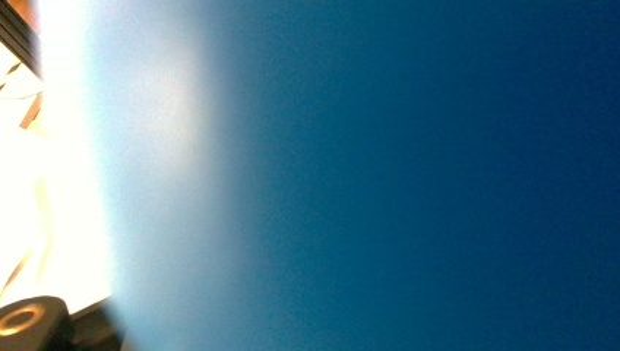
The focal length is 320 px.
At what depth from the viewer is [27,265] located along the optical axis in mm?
284

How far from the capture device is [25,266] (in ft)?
0.93

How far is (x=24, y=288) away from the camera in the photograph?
270 millimetres

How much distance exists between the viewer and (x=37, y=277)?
0.28m

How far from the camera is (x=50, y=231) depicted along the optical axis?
305mm
